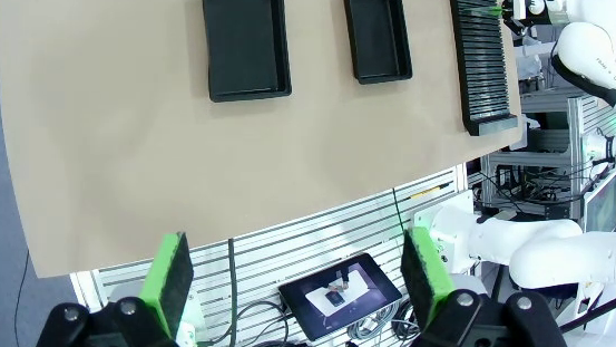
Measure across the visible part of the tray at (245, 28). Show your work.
Actual size ≈ 13.0 cm
Edge pixels: (207, 42), (285, 36)
Apparent size = √((285 - 207)² + (42 - 36)²) = 78 px
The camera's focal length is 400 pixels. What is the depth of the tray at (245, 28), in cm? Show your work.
Distance from the camera = focal length × actual size / apparent size = 400 × 13.0 / 78 = 66.7 cm
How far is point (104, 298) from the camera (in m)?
0.653
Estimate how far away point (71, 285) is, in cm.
124.3
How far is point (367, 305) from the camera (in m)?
0.806
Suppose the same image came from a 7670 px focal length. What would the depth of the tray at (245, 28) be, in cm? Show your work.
Distance from the camera = focal length × actual size / apparent size = 7670 × 13.0 / 78 = 1278.3 cm
